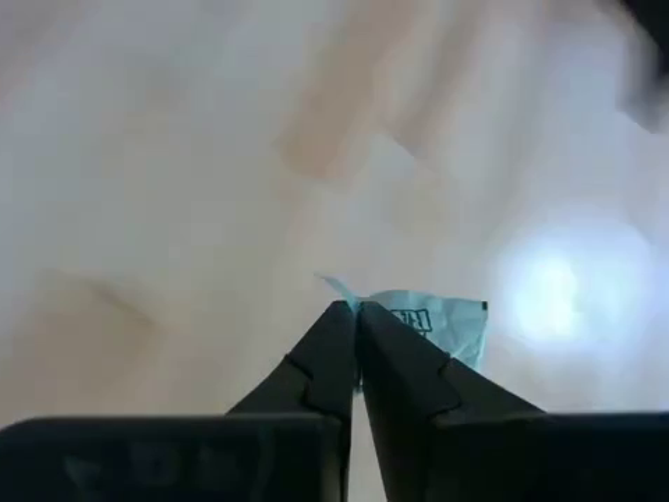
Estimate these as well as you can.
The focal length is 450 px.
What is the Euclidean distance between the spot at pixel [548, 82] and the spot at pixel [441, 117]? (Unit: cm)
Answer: 12.0 centimetres
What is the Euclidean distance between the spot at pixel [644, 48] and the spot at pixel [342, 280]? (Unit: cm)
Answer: 39.9 centimetres
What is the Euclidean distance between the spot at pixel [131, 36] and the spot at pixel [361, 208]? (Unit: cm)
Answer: 12.8 centimetres
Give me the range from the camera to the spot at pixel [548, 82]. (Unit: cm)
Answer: 33.3 centimetres
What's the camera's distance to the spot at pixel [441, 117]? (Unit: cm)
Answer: 27.1 centimetres
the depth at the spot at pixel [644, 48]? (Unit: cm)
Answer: 41.9 centimetres
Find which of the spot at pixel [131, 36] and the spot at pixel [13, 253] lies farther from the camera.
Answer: the spot at pixel [131, 36]
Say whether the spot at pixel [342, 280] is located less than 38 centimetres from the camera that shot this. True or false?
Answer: true
